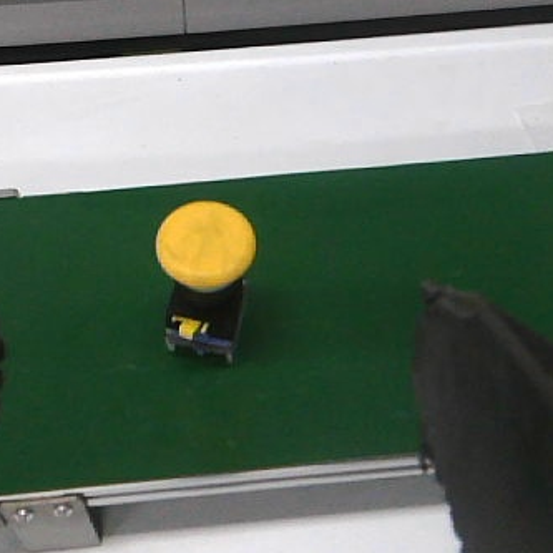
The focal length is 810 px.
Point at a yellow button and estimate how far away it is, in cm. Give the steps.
Position in the image: (205, 243)
Edge pixels: (156, 245), (254, 245)
Size in the image = 254 − 156 = 98 px
Real size ≈ 3.7 cm
Distance from the camera = focal length × real size / size in the image = 810 × 3.7 / 98 = 30.6 cm
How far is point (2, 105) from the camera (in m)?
0.55
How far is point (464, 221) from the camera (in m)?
0.40
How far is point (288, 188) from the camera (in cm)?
41.3
